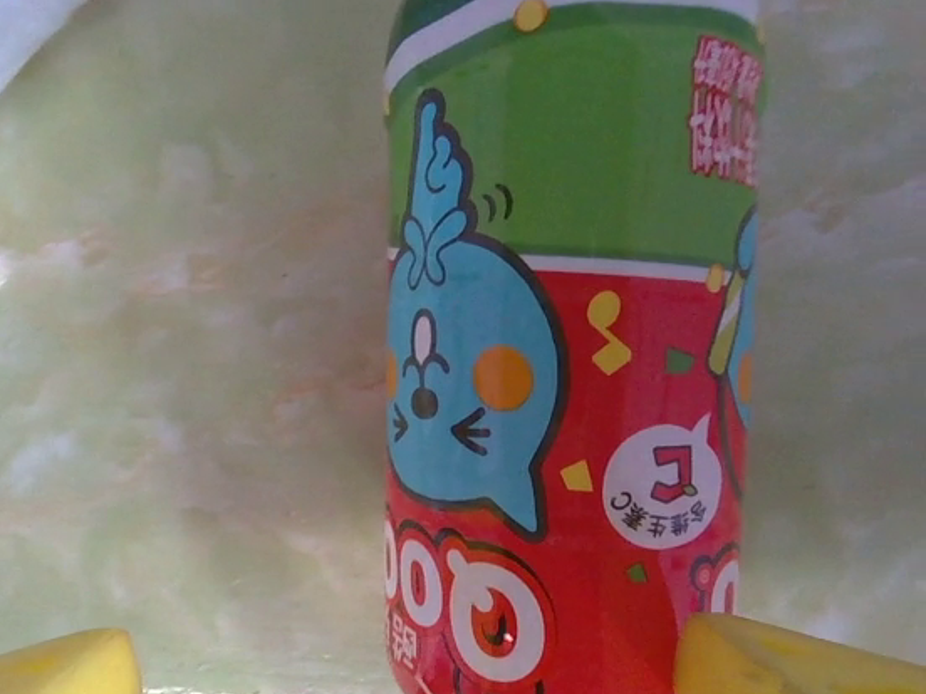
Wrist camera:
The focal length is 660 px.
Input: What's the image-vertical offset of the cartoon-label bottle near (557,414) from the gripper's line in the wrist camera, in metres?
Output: 0.032 meters up
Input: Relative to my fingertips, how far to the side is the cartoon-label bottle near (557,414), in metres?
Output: 0.021 meters right
